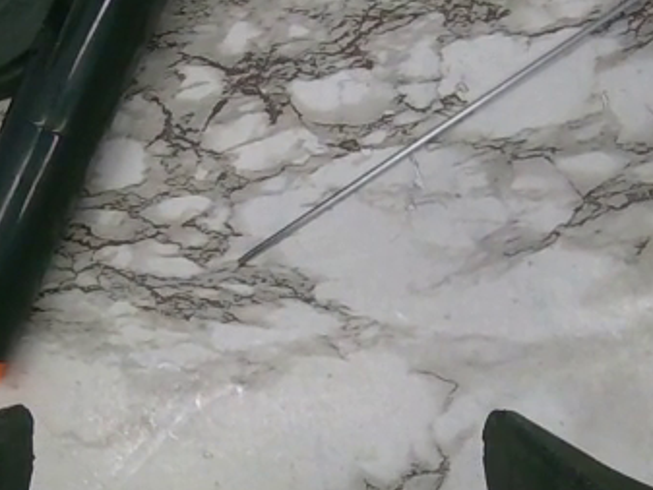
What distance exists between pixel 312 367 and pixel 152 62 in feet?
0.452

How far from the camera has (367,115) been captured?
29.8cm

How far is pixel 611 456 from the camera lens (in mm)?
261

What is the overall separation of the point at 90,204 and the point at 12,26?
73 millimetres

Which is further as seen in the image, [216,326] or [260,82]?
[260,82]

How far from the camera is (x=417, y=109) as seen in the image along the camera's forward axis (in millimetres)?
297

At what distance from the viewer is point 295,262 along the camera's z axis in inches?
11.24

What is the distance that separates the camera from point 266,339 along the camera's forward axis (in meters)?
0.279

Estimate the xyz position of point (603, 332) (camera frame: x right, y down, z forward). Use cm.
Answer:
(9.8, 3.1, 27.2)

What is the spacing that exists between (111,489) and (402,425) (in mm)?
109

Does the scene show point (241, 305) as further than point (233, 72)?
No

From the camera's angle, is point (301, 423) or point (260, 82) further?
point (260, 82)

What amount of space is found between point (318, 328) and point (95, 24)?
135 millimetres

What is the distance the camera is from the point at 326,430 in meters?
0.269

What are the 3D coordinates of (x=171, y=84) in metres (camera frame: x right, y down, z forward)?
(-0.062, -0.063, 0.306)

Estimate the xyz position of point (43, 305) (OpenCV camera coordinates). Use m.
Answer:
(-0.109, 0.023, 0.287)

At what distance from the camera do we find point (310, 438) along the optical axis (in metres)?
0.269

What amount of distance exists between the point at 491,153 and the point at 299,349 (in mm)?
102

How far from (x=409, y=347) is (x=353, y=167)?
0.234ft

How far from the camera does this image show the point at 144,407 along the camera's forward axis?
0.903 feet

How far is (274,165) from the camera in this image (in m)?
0.295
